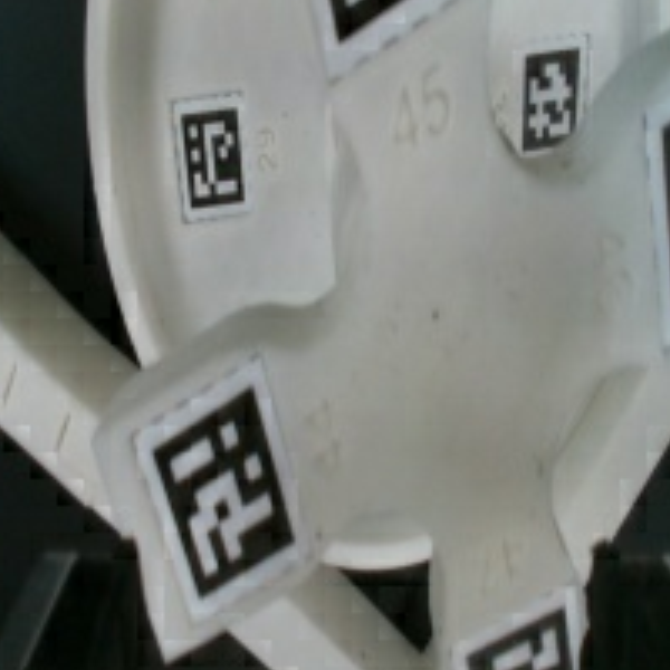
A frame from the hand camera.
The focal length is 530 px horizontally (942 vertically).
Q1. Quick one: depth of the disc at pixel (386,279)?
A1. 0.089 m.

Q2. At what distance from the camera does the spot at pixel (51,206) appear?
A2. 0.199 m.

Q3. Camera distance of the spot at pixel (269,457)?
A3. 0.095 m.

Q4. What is the distance between the camera and the spot at pixel (460,393)?
A4. 0.093 m.

Q5. How far does the spot at pixel (614,112) lie from the point of view of this shot?
A5. 0.087 m.

Q6. The spot at pixel (289,584) is how far from the camera?
A6. 0.101 m.

